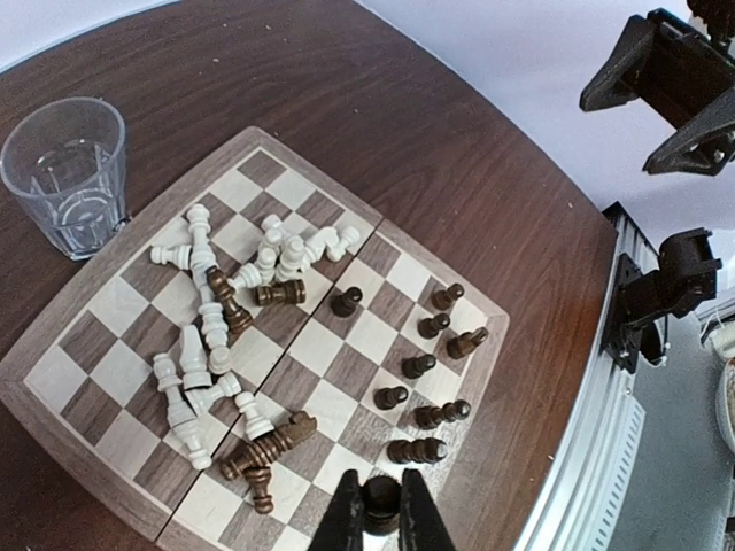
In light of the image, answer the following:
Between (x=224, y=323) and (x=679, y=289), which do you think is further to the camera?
(x=679, y=289)

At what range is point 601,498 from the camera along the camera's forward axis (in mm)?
318

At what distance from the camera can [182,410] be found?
0.613 feet

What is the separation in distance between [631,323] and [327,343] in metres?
0.408

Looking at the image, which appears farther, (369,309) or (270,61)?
(270,61)

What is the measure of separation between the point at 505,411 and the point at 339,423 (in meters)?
0.163

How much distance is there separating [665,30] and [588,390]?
0.352m

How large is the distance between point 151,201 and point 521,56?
21.76 inches

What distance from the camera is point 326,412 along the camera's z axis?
0.769 ft

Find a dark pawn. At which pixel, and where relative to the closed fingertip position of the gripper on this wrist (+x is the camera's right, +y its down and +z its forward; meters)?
(381,505), offset (0.000, 0.005, -0.001)

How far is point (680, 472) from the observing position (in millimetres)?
390

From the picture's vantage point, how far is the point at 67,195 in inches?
6.27

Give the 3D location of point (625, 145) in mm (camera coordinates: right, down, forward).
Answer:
(396, -226, 507)

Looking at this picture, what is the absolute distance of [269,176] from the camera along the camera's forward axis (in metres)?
0.292

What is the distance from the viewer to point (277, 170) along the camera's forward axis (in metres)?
0.297

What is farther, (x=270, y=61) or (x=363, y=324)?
(x=270, y=61)

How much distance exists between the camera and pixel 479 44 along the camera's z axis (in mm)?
526

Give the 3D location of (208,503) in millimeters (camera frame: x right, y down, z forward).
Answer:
(-97, 123, 182)
